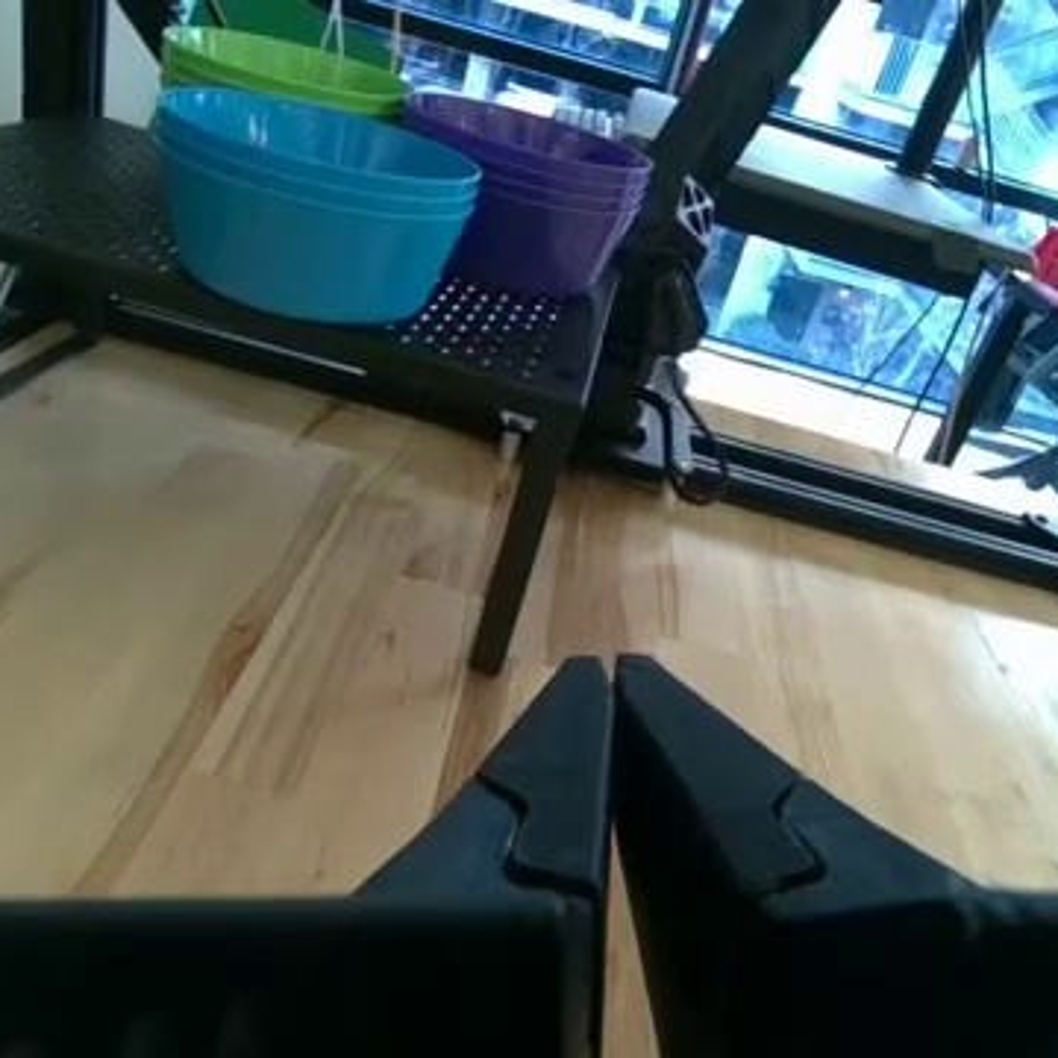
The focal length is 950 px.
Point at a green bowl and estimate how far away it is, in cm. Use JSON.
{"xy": [218, 57], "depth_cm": 44.0}
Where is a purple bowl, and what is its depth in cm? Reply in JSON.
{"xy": [445, 116], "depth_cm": 44.8}
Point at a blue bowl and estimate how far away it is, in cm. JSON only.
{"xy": [321, 263], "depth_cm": 32.7}
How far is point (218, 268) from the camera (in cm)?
33.4
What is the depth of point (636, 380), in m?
0.604
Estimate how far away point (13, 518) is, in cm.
42.9
